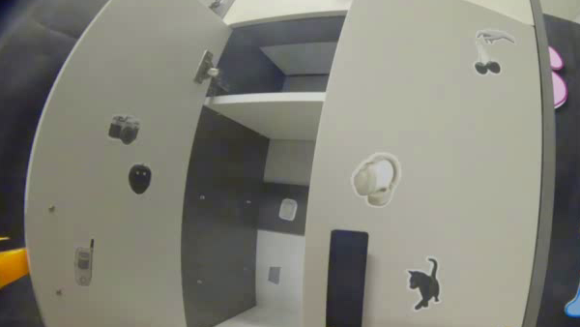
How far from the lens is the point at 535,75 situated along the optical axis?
289mm

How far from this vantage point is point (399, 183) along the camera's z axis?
28.2 centimetres

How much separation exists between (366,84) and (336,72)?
0.112 ft

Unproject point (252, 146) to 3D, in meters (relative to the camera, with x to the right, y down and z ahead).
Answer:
(-0.082, -0.042, 0.667)

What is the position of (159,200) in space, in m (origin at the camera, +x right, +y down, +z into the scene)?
(-0.190, 0.049, 0.411)

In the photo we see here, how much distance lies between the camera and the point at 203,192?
0.53m

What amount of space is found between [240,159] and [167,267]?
28.6 cm

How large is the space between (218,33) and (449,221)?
48.0cm

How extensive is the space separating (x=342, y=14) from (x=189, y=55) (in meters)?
0.24

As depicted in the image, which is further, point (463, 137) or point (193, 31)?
point (193, 31)

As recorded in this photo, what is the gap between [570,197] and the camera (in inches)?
19.15

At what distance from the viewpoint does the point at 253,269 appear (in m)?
0.67

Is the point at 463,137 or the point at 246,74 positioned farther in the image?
the point at 246,74

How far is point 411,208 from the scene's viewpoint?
0.28 meters

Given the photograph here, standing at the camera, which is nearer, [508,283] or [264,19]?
[508,283]

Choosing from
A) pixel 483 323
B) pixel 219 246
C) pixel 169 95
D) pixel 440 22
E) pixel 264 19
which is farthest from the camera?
pixel 219 246

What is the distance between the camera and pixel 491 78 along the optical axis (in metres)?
0.29

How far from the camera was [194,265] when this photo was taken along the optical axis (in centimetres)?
49.1

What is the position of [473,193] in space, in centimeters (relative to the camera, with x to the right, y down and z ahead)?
(18.7, 3.2, 27.5)

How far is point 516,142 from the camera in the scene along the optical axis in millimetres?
278

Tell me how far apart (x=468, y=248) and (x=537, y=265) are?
0.332ft

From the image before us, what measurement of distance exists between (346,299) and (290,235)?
1.353ft

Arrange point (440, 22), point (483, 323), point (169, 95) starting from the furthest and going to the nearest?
point (169, 95), point (440, 22), point (483, 323)
